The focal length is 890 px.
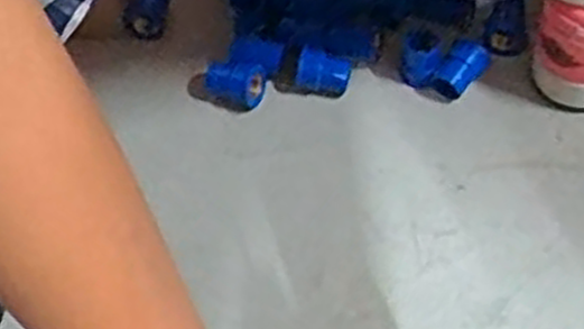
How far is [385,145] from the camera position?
2.117 feet

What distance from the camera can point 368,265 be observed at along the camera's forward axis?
23.54 inches

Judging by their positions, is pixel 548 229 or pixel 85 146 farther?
pixel 548 229

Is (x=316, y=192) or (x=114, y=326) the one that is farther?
(x=316, y=192)

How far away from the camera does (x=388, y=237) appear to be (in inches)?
23.89

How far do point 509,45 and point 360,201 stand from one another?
0.559ft

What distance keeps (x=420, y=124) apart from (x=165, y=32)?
0.22 metres

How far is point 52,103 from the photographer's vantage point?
0.28m

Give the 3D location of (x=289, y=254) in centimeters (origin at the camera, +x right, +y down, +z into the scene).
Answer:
(-0.1, 6.1, 61.1)

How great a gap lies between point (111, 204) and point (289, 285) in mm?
319

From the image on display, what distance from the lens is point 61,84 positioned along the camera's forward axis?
0.913 feet

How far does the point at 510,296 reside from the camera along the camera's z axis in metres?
0.58

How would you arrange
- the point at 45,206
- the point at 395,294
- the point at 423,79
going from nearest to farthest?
the point at 45,206
the point at 395,294
the point at 423,79

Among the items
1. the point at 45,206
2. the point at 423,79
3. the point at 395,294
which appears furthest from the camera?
the point at 423,79

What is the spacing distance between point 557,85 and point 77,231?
1.447ft

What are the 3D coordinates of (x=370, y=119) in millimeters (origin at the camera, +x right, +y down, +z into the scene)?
(58, -33, 658)

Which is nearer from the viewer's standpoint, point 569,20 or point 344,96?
point 569,20

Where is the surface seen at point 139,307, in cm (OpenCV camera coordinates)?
(-5.1, 4.8, 30.3)

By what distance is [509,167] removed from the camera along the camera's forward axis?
629 millimetres

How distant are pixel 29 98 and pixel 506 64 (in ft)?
1.55

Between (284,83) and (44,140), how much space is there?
1.352 feet

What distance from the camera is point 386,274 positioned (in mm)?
593

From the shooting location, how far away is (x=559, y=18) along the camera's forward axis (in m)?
0.59
